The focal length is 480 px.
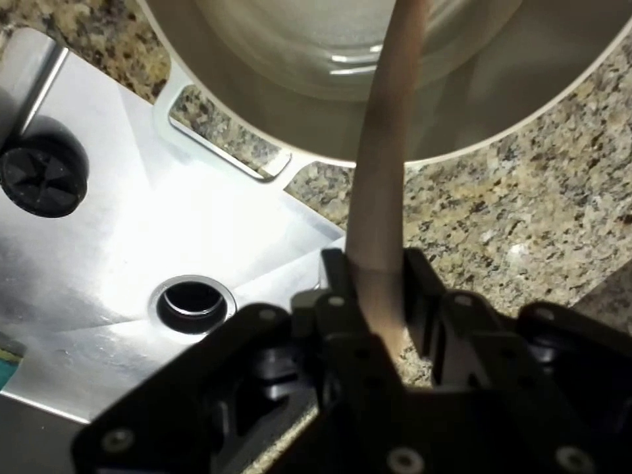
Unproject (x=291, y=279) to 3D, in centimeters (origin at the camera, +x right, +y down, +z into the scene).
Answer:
(-3.2, 5.5, 62.3)

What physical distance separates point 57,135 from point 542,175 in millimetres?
459

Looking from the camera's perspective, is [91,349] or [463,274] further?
[91,349]

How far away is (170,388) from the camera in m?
0.09

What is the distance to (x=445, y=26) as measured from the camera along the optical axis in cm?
31.3

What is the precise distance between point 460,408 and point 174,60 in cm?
19.0

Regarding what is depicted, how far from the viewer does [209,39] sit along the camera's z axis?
26.3 centimetres

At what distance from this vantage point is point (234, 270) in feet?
1.98

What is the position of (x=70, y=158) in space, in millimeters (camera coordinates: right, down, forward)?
(-247, -78, 472)

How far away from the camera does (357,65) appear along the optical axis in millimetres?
317

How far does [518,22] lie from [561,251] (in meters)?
0.23

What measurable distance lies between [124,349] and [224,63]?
0.50m

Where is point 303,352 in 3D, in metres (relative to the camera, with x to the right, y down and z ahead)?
(-0.003, 0.029, 0.120)

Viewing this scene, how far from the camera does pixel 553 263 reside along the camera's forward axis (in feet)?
1.50

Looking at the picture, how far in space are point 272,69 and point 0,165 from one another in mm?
328

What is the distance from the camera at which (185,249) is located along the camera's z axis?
577mm

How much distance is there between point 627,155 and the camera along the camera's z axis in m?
0.41

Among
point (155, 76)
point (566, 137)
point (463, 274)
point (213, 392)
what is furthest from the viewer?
point (463, 274)

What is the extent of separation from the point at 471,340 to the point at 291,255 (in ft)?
1.64

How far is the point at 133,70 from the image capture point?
1.030ft

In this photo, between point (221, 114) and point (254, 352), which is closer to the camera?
point (254, 352)

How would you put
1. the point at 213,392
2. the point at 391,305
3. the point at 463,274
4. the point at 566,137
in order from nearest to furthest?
the point at 213,392, the point at 391,305, the point at 566,137, the point at 463,274

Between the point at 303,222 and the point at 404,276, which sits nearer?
the point at 404,276
